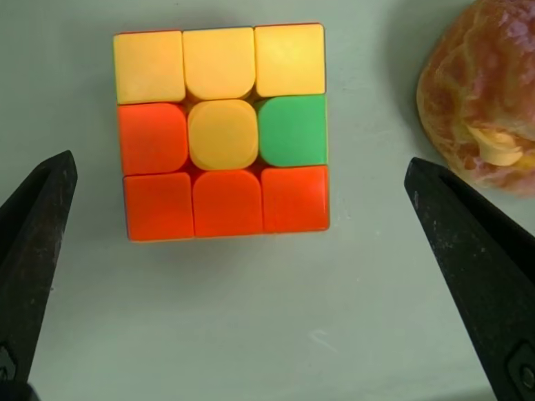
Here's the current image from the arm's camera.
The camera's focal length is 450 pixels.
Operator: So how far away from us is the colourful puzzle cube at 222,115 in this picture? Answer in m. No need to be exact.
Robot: around 0.12 m
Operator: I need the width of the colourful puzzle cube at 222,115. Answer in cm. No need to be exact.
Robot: around 5 cm
